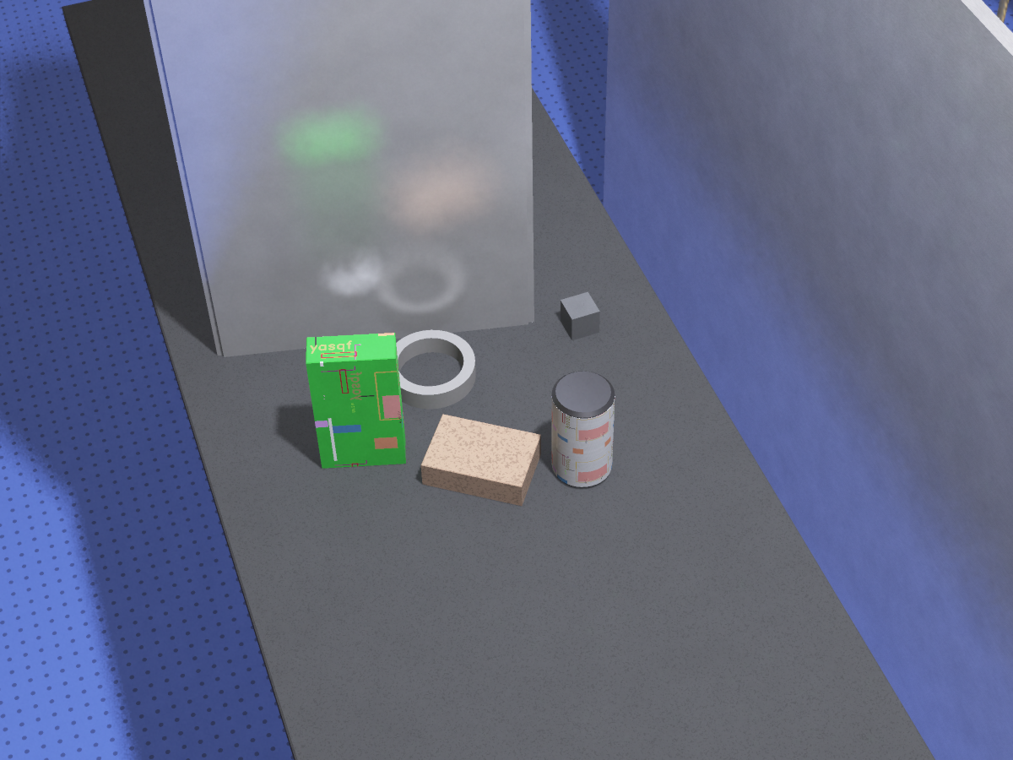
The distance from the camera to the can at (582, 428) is 1.78 meters.
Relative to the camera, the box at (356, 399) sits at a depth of 1.81 meters.
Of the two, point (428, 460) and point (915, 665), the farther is point (915, 665).
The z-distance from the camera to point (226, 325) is 1.97 meters.
